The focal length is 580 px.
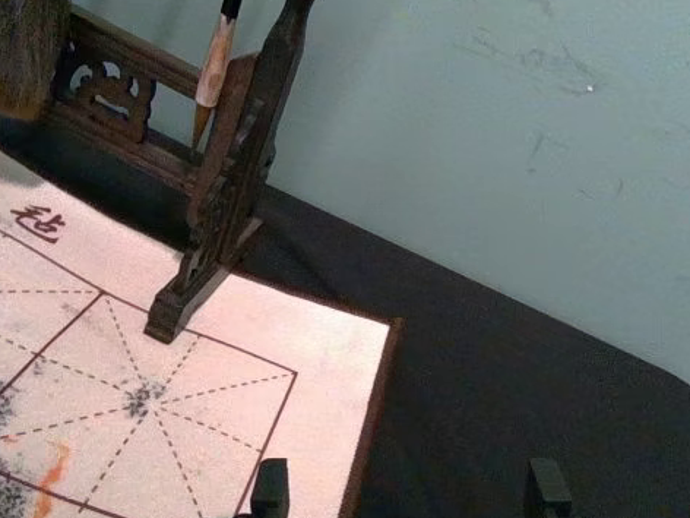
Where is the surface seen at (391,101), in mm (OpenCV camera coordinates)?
(30, -100, 374)

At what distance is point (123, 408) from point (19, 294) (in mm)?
72

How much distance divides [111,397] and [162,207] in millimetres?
140

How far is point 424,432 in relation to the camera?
11.05 inches

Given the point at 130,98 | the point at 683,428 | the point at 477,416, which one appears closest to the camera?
the point at 130,98

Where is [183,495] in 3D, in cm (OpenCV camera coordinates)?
(-6.1, 8.9, 21.5)

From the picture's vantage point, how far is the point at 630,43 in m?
0.329

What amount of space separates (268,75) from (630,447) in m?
0.291

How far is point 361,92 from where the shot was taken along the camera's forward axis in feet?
1.230

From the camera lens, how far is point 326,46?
367mm

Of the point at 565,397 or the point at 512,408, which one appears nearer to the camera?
the point at 512,408

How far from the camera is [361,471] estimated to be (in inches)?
9.83

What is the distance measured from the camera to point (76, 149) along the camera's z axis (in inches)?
13.98

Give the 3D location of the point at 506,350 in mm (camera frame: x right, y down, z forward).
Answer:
(103, 58, 358)

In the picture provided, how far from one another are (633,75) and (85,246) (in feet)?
1.052

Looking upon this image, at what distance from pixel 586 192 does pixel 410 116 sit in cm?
12.7

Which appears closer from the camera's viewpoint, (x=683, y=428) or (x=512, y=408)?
(x=512, y=408)

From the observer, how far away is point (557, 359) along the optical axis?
1.222ft

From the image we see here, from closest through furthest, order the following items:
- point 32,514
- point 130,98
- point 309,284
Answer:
point 32,514 < point 130,98 < point 309,284

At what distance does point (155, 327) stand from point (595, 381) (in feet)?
0.912

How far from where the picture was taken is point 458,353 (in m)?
0.339

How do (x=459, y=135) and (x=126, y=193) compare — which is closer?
(x=126, y=193)

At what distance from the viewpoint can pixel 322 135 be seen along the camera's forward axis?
0.393m
